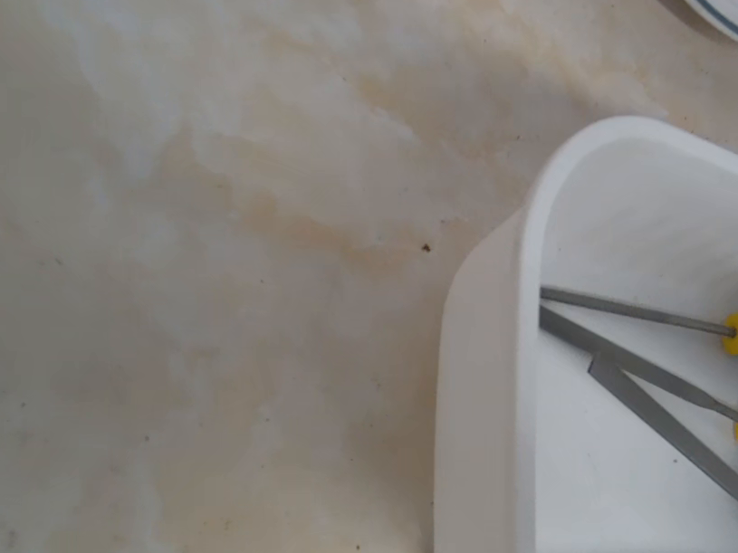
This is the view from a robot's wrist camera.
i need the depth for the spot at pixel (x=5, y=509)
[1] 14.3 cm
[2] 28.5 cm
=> [1] 14.3 cm
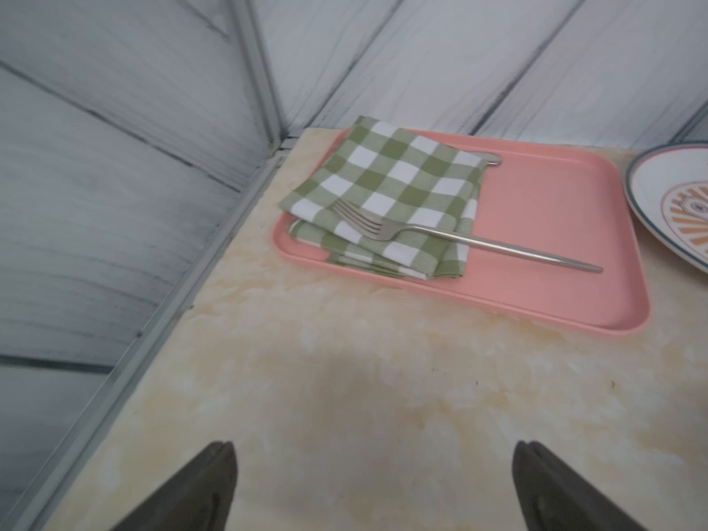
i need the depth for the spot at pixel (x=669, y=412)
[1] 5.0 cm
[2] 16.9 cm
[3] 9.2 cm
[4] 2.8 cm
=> [2] 16.9 cm
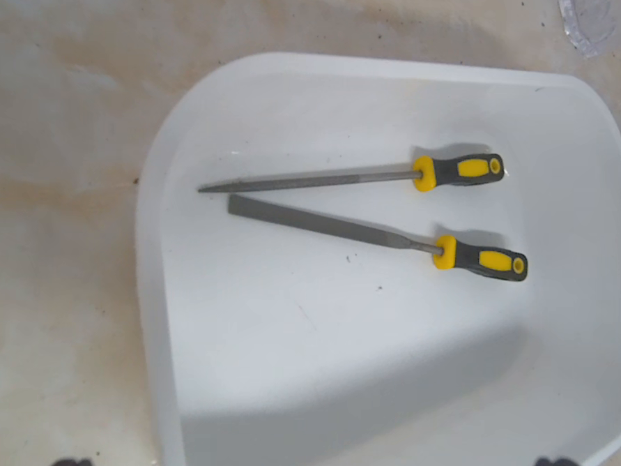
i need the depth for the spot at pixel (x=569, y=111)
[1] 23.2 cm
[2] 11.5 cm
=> [1] 23.2 cm
